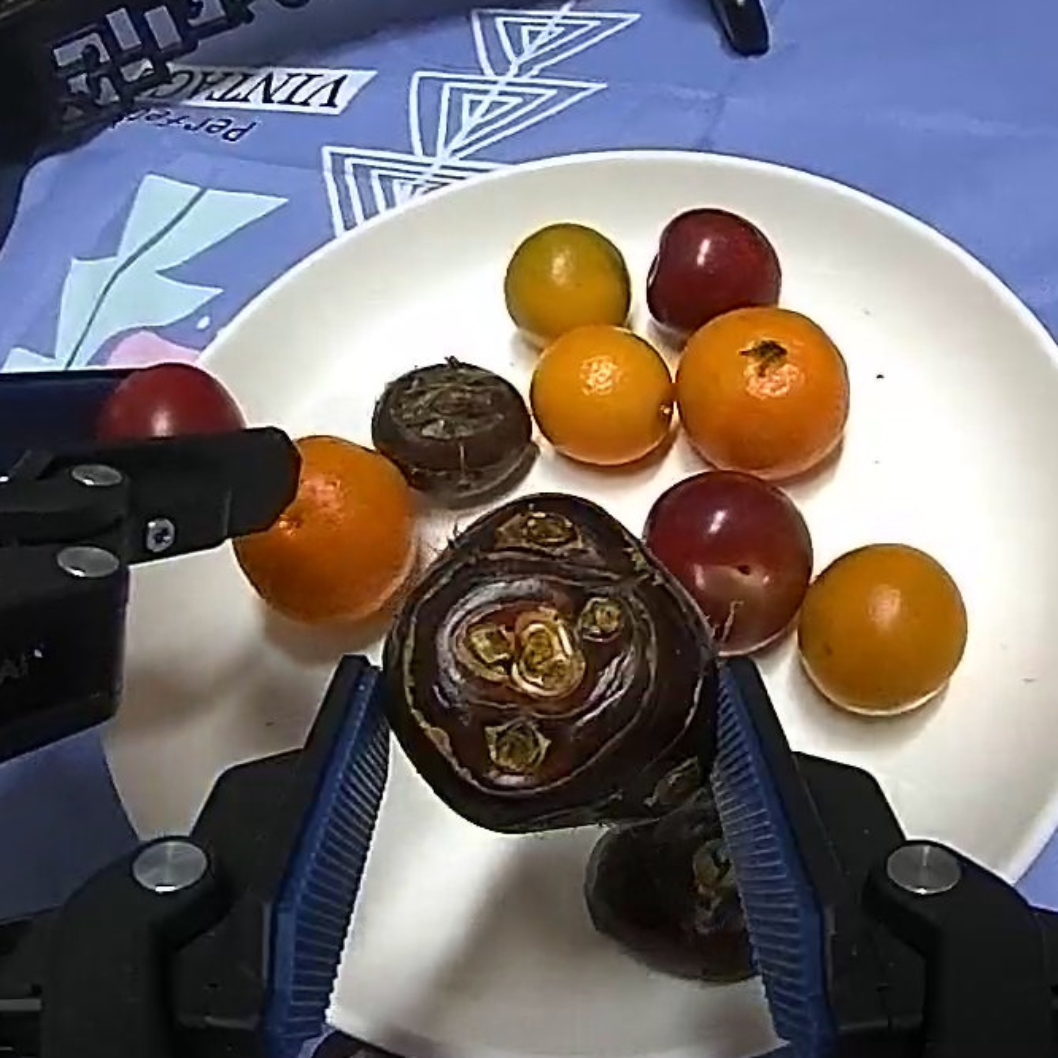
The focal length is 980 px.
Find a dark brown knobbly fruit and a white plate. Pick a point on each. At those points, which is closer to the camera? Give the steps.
Dark brown knobbly fruit: pixel (548, 661), depth ≈ 11.1 cm
White plate: pixel (973, 453), depth ≈ 23.6 cm
Comparison: 11.1 < 23.6
Closer: dark brown knobbly fruit
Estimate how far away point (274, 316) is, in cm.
28.8
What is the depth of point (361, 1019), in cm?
16.1
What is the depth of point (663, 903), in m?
0.171
